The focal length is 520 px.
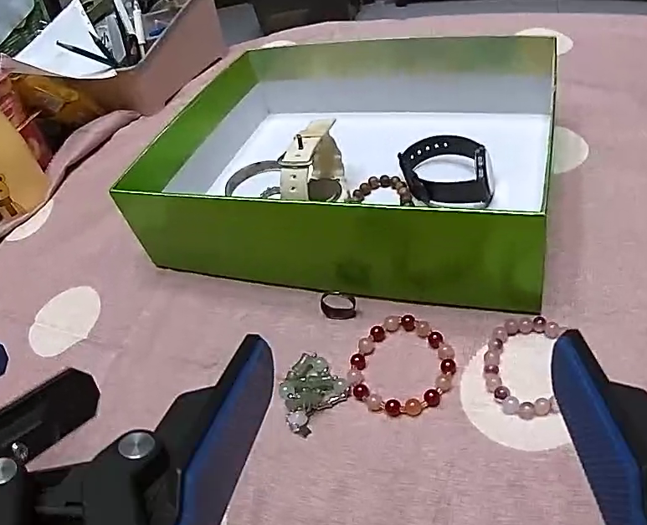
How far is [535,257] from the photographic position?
0.759 feet

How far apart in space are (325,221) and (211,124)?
0.661 feet

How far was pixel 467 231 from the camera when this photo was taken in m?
0.234

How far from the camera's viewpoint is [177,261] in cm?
35.6

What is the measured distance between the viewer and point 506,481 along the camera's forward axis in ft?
0.677

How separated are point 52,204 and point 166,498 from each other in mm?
505

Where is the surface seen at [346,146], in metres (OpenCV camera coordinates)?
(0.018, -0.095, 0.417)

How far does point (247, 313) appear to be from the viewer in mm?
322

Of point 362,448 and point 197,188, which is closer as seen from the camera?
point 362,448

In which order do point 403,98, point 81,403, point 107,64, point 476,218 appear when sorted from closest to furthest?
point 81,403
point 476,218
point 403,98
point 107,64

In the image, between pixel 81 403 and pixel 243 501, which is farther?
pixel 243 501

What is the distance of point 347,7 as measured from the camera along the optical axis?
1.706 m

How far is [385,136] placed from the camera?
16.29 inches

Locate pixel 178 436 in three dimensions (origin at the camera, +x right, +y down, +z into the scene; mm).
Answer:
(-26, 31, 85)

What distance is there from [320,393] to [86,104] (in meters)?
0.501

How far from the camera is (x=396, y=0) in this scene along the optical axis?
180.2cm

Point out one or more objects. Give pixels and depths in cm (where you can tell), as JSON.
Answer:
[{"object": "black band", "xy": [452, 171]}, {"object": "red bead bracelet", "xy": [404, 366]}, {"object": "pink bead bracelet", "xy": [520, 366]}, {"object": "brown bead bracelet", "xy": [382, 191]}, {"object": "small dark ring", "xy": [338, 305]}, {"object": "cream watch", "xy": [309, 166], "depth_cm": 31.7}]

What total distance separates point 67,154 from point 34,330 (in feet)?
0.833
